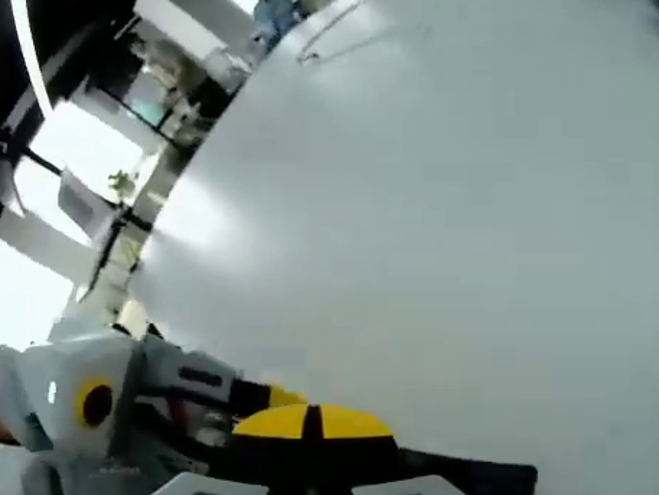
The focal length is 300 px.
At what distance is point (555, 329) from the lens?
4.72 inches

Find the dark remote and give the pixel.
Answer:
[452, 479]

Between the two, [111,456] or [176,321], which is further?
[176,321]

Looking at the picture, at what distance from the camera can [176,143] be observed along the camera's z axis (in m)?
1.979

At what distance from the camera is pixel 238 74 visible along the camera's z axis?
10.198 feet

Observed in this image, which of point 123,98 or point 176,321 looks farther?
point 123,98

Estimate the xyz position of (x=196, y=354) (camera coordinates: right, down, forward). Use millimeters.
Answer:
(-78, 64, 162)

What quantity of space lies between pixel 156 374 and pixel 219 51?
386.8 cm

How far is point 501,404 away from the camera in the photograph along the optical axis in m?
0.121

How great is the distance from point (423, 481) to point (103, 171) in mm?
4351

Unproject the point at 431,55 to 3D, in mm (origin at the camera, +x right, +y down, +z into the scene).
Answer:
(126, -230, 299)

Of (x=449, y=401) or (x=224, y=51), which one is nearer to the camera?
(x=449, y=401)

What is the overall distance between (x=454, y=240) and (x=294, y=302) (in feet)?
0.455

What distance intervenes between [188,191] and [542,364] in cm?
76.7

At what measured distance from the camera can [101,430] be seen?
0.099 meters

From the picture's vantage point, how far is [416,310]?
181 millimetres

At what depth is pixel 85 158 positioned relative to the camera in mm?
2900

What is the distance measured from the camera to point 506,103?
0.200 metres
